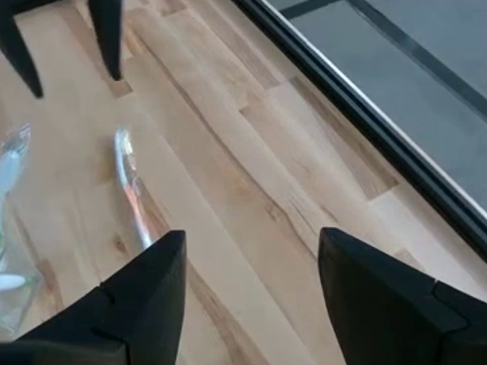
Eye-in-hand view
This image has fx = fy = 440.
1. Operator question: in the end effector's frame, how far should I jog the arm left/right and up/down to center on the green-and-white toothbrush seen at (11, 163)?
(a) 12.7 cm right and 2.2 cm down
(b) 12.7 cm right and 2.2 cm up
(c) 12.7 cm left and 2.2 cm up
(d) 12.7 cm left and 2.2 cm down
d
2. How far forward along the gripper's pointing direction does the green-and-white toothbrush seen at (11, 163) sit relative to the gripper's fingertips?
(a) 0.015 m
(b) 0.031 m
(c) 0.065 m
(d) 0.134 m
d
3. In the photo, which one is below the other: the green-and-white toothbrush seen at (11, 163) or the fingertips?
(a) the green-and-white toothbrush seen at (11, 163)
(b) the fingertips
b
